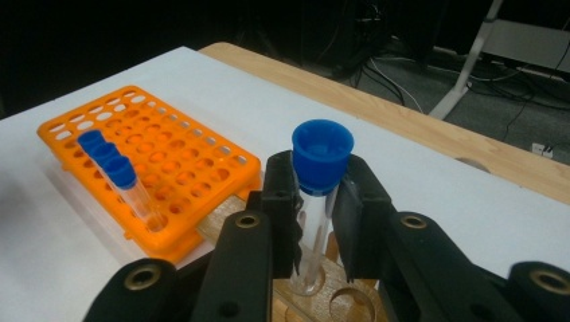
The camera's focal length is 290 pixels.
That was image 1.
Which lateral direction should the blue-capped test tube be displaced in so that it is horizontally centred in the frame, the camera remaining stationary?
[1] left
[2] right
2

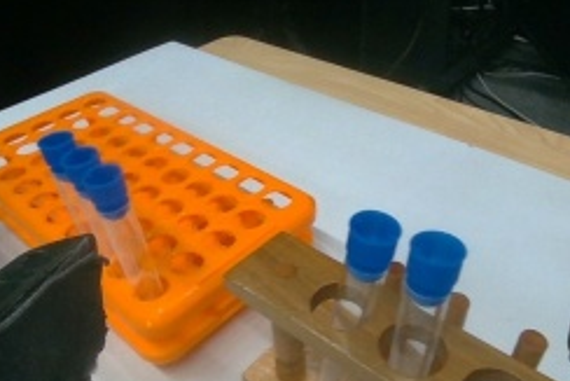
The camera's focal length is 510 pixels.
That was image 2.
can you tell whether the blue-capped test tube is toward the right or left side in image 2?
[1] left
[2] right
2

